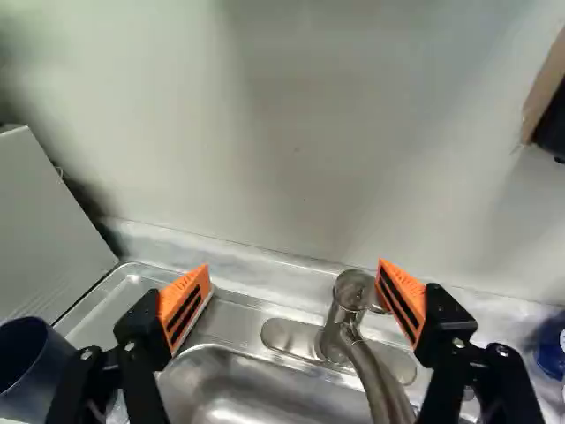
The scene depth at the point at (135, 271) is 47 cm.
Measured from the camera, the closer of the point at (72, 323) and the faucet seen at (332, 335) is the faucet seen at (332, 335).
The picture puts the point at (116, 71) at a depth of 28 cm.
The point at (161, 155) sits 34 cm from the camera.
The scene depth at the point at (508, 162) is 23 cm.
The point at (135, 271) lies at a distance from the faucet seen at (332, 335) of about 45 cm.
